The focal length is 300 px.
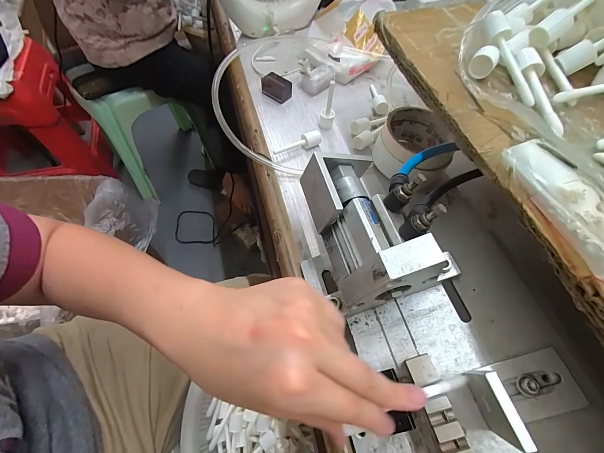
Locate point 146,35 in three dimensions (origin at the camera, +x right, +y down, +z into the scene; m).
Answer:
(-0.384, -0.471, 0.729)

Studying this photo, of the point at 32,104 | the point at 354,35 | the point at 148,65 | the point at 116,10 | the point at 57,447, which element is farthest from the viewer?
the point at 32,104

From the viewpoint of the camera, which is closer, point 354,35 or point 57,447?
point 57,447

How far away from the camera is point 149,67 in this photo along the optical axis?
2.553 ft

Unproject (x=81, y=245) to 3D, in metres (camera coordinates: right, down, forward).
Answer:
(-0.187, 0.016, 0.250)

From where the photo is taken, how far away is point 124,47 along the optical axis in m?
0.721

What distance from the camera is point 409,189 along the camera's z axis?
0.206 metres

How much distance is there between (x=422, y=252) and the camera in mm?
186

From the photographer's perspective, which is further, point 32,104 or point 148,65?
point 32,104

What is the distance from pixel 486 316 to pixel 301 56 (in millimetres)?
434

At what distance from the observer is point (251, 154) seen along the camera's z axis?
1.123ft

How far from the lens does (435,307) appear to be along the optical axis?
0.763 ft

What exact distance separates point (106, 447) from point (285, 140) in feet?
1.290

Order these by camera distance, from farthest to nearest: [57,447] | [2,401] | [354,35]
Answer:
[354,35]
[57,447]
[2,401]

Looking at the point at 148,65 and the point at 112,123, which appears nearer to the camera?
the point at 148,65

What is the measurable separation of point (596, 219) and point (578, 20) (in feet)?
0.683

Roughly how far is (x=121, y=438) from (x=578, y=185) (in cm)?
44.8

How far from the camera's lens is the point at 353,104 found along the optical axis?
1.433ft

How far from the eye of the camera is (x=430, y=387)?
186mm

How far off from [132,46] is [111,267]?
743 millimetres

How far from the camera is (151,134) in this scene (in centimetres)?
129.1

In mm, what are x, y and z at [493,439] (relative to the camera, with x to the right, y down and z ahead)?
(124, 138, 190)

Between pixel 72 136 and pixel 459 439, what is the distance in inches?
51.86
